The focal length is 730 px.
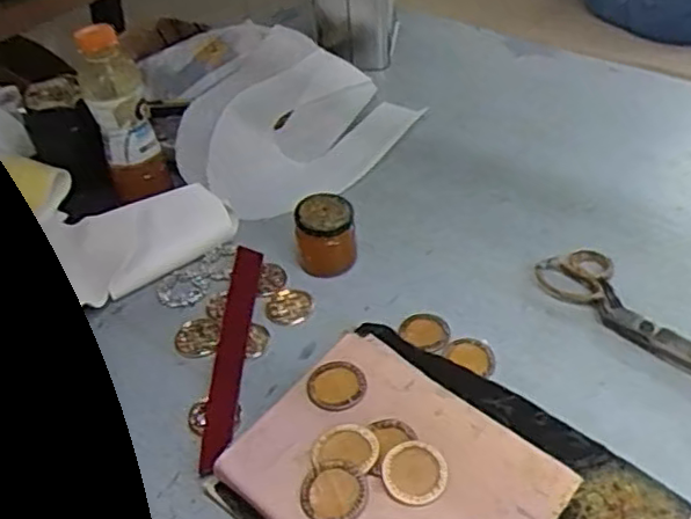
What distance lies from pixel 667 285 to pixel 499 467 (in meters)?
0.290

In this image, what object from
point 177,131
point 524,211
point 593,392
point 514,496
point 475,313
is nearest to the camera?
point 514,496

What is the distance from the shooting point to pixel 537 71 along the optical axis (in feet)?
3.304

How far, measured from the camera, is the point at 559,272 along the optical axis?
2.340 feet

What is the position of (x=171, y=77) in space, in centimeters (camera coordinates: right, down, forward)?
(-24.3, -25.4, 101.0)

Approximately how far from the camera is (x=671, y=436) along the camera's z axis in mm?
579

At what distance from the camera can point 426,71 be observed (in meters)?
1.085

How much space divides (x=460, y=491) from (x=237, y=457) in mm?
169

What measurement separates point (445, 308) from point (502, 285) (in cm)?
6.2

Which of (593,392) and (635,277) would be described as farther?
(635,277)

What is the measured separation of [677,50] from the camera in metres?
1.466

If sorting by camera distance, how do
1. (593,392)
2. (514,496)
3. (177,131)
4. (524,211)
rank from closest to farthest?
(514,496) → (593,392) → (524,211) → (177,131)

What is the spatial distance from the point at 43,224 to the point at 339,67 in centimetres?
42.5

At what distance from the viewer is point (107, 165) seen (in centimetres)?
84.0

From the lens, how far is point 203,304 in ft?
2.413

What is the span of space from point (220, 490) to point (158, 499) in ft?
0.175

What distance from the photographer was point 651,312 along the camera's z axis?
66.2cm

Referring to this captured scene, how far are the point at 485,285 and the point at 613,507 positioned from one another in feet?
0.865

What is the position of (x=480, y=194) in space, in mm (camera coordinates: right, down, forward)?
(151, -73, 811)

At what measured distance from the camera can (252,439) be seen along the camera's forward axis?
56.3 centimetres

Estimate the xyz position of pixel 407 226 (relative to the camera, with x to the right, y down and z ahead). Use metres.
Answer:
(0.067, -0.036, 0.784)

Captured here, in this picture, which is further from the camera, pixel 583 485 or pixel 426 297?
pixel 426 297

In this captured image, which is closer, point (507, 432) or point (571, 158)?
point (507, 432)
